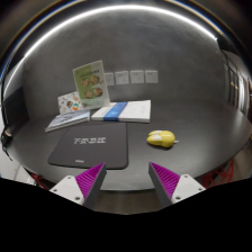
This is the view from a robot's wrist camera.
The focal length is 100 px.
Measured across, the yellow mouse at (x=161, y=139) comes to 48mm.
